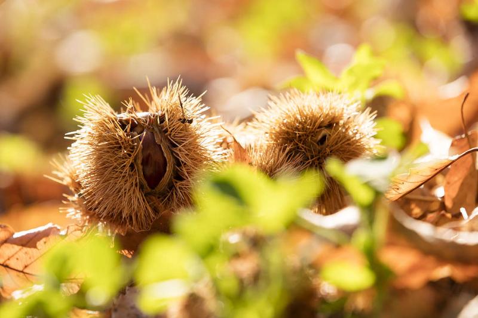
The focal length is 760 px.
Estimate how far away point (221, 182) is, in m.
0.238
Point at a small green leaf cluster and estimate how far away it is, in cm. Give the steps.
Position in the image: (348, 76)
Endpoints: (288, 80), (401, 86)
Apparent span = √((401 - 288)² + (86 - 80)²) = 113 px
True span ≈ 5.4 cm
Distance from the camera = focal length × true span / apparent span = 760 × 5.4 / 113 = 36.3 cm
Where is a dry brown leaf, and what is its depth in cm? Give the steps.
Position in the image: (238, 150)
Endpoints: (223, 126), (246, 163)
Apparent span = √((246 - 223)² + (163 - 126)²) = 44 px
True span ≈ 1.9 cm
Distance from the camera = focal length × true span / apparent span = 760 × 1.9 / 44 = 32.8 cm
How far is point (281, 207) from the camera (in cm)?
23.3
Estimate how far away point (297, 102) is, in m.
0.345
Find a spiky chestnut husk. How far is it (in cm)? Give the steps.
Position in the image: (139, 159)
Endpoints: (71, 201), (205, 117)
Apparent span = √((205 - 71)² + (201 - 117)²) = 158 px
True span ≈ 6.8 cm
Distance from the camera = focal length × true span / apparent span = 760 × 6.8 / 158 = 32.7 cm
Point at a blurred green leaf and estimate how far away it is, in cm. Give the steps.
Position in the image: (244, 204)
Endpoints: (174, 225), (322, 182)
Apparent span = √((322 - 174)² + (225 - 182)²) = 154 px
True span ≈ 4.8 cm
Distance from the camera = focal length × true span / apparent span = 760 × 4.8 / 154 = 23.7 cm
